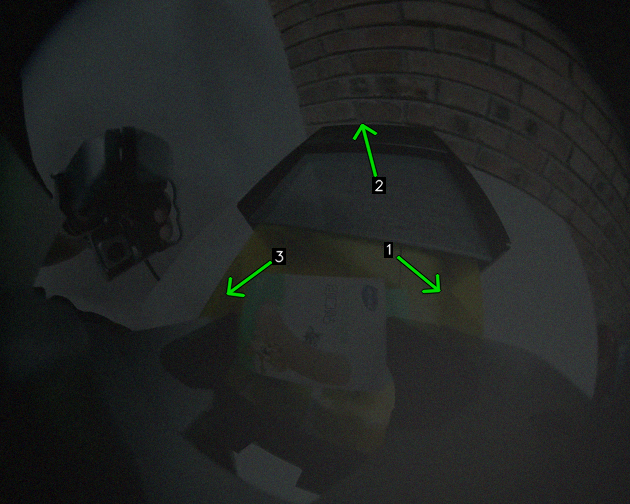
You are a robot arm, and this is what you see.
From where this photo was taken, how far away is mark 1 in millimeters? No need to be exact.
about 111 millimetres
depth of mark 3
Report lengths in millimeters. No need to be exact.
about 118 millimetres
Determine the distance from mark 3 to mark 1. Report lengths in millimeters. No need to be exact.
about 191 millimetres
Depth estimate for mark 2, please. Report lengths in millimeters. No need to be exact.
about 211 millimetres
